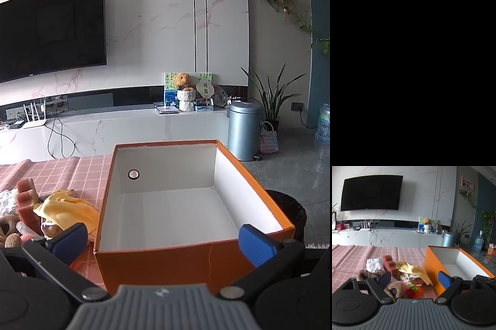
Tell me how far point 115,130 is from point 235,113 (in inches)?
33.71

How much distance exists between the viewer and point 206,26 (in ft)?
5.462

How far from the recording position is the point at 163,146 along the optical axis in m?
0.476

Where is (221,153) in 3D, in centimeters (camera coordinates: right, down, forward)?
(11.3, -2.3, 46.2)

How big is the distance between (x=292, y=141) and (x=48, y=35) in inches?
89.69

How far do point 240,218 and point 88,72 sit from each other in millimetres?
1710

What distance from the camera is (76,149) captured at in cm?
166.9

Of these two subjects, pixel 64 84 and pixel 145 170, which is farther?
pixel 64 84

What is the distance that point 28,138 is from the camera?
1.560 meters

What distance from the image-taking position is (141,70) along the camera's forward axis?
1.754 m

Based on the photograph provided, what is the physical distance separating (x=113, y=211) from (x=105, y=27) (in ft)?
5.569

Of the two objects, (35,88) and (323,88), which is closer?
(35,88)

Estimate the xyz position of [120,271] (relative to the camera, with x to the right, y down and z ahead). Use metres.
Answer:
(-0.045, 0.106, 0.216)

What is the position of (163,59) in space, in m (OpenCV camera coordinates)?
(-0.007, -0.837, 1.739)

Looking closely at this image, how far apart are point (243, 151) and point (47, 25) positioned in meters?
1.760

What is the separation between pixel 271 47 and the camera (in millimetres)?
1805

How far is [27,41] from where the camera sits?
139.6 cm

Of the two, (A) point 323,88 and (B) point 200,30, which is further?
(A) point 323,88

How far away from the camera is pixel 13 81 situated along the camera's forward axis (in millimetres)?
1591

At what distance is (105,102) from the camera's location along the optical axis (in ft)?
5.972

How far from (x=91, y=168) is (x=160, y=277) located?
48.2 centimetres

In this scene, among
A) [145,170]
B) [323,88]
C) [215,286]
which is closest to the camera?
[215,286]

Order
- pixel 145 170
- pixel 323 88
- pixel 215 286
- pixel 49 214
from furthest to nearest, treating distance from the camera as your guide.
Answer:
pixel 323 88, pixel 145 170, pixel 49 214, pixel 215 286
